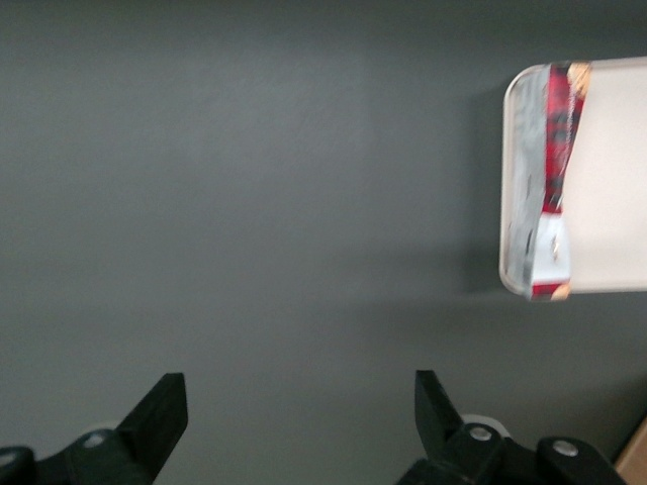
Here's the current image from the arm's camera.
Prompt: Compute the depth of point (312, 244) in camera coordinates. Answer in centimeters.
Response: roughly 51.0 centimeters

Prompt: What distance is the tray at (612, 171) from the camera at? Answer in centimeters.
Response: roughly 46.6 centimeters

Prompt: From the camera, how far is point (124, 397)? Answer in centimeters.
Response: roughly 57.7 centimeters

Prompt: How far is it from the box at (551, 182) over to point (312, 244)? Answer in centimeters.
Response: roughly 28.0 centimeters

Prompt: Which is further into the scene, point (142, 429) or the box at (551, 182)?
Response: the box at (551, 182)

